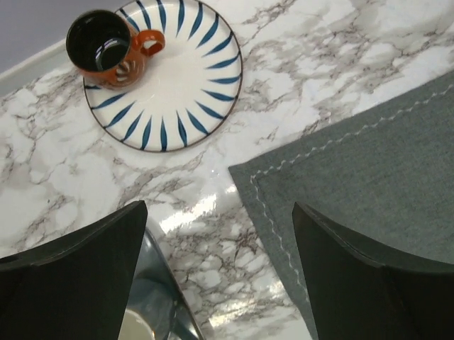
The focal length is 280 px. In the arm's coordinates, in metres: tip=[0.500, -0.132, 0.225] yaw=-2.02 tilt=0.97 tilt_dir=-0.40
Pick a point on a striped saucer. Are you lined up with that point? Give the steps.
Striped saucer: pixel (185, 95)
Going straight down, the gripper lands at: (235, 202)
Gap right in the picture: about -0.062 m
Gap up in the picture: about 0.135 m
Picture right, in the arm's axes = (cos(yaw), sin(yaw)) = (cos(-2.02), sin(-2.02)) = (-0.434, -0.901)
Picture up, in the arm's axes = (-sin(yaw), cos(yaw)) = (0.901, -0.434)
Move = gap right * picture right + gap up * picture up = -0.062 * (-0.434, -0.901) + 0.135 * (0.901, -0.434) = (0.149, -0.003) m
Goal = tip + move = (0.500, -0.132) + (0.149, -0.003) = (0.649, -0.135) m
Distance to move = sqrt(0.149^2 + (-0.003)^2) = 0.149 m
Lined up (within 0.02 m)? 0.149 >= 0.02, so no
